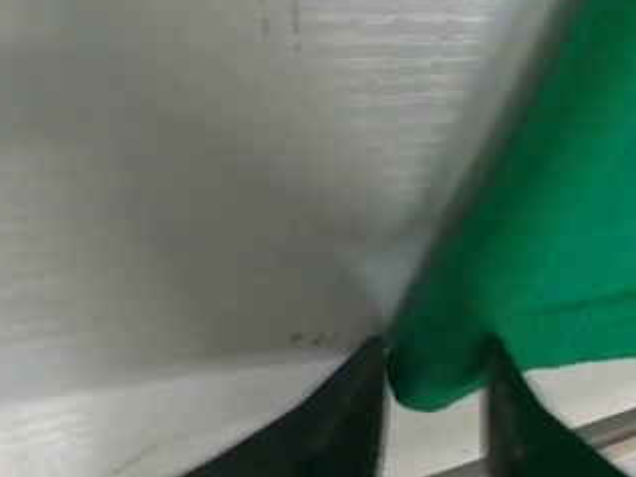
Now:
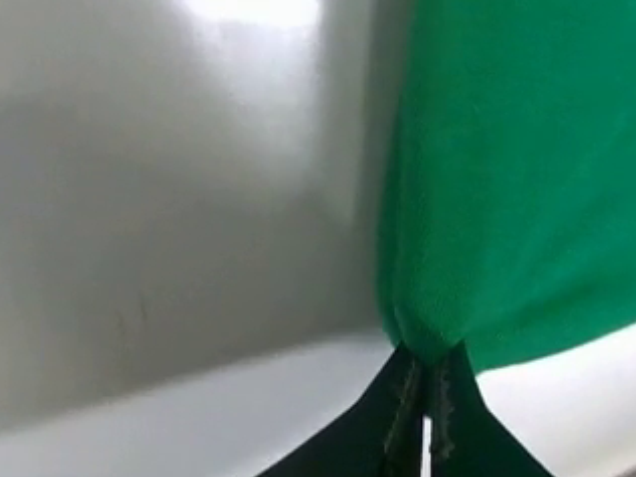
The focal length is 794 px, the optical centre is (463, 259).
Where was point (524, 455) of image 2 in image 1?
on the gripper
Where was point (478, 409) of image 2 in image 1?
on the gripper
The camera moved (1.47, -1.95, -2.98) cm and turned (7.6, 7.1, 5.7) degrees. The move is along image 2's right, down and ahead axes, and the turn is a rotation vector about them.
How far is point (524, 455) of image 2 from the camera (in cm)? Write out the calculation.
Same point in image 1: it moves with the camera, so can't triangulate
Estimated depth ≈ 9.0 cm
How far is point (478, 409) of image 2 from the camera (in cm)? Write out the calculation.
Same point in image 1: it moves with the camera, so can't triangulate
Estimated depth ≈ 10.7 cm
